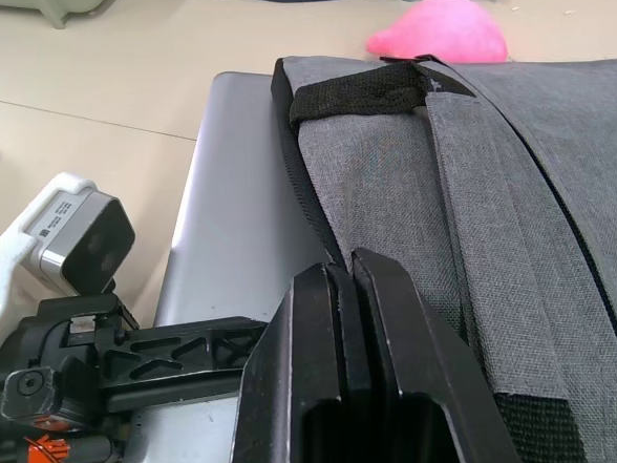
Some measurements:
Between the bag at [492, 226] and the black strap handle at [360, 90], the one that comes first in depth is the bag.
Between pixel [524, 182] and pixel [226, 190], the one that comes first in depth is pixel [524, 182].
Between pixel [517, 415] and pixel [80, 12], the one that comes first in depth is pixel [517, 415].
